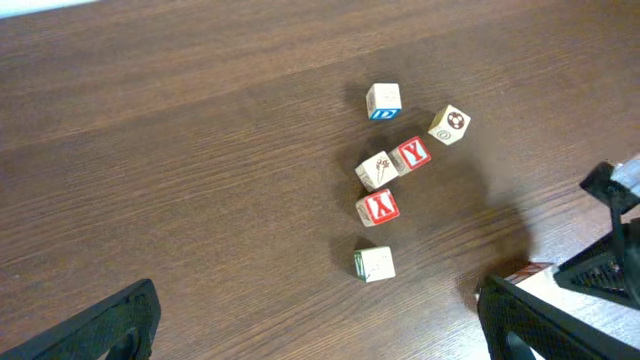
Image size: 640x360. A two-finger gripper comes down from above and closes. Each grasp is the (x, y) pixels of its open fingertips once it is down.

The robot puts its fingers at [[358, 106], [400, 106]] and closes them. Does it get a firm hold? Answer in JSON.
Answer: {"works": true}

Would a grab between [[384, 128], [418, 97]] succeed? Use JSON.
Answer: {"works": false, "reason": "slips"}

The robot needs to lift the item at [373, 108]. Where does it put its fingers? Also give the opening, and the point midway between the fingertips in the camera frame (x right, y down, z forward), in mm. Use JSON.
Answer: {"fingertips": [[356, 93], [401, 121]], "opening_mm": 64, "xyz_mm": [68, -87, 388]}

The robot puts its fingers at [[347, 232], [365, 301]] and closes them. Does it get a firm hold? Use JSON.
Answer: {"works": true}

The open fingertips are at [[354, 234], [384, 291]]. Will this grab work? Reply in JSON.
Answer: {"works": true}

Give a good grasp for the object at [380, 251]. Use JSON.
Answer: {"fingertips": [[349, 290], [387, 237]]}

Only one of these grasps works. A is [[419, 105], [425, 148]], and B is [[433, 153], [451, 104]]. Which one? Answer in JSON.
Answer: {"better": "B", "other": "slips"}

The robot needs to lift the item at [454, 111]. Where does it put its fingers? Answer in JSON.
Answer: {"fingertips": [[425, 117], [462, 140]]}

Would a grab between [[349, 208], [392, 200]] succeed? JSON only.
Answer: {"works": true}

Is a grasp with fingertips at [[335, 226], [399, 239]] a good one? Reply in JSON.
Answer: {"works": false, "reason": "slips"}

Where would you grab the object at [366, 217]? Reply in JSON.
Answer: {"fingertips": [[339, 204], [405, 216]]}

